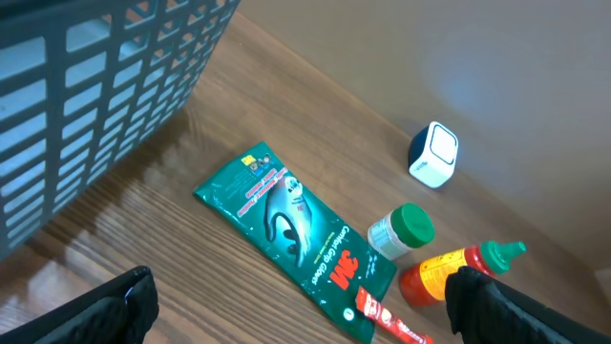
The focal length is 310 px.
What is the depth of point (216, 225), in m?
0.38
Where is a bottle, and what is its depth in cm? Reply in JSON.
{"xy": [402, 232], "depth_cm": 44.4}
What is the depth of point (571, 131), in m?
0.69
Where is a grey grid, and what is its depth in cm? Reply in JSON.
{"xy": [81, 111], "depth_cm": 20.0}
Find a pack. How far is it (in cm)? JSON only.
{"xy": [253, 191], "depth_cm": 41.1}
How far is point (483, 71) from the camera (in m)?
0.66
